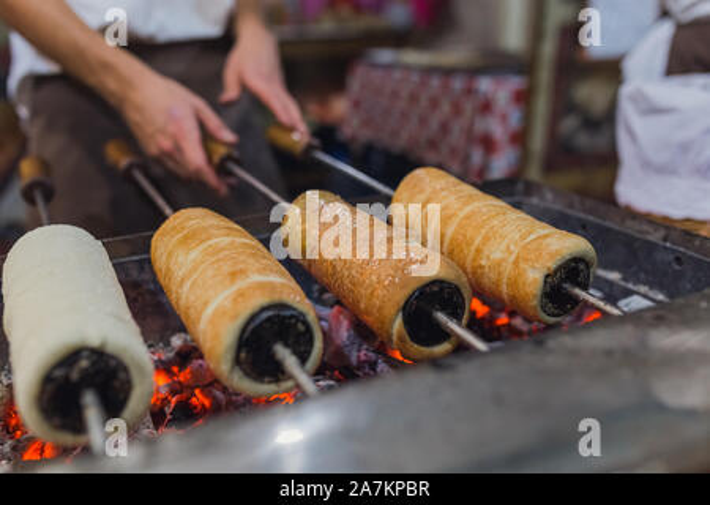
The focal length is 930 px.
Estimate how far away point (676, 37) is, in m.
1.018
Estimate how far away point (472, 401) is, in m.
0.639
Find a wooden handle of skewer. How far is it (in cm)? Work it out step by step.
Position in the image: (35, 179)
Endpoints: (29, 157), (46, 202)
Apparent size = √((46 - 29)² + (202 - 157)²) = 48 px
Actual size ≈ 5.1 cm
Distance = focal length × actual size / apparent size = 930 × 5.1 / 48 = 98.8 cm
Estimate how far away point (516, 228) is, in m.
0.793
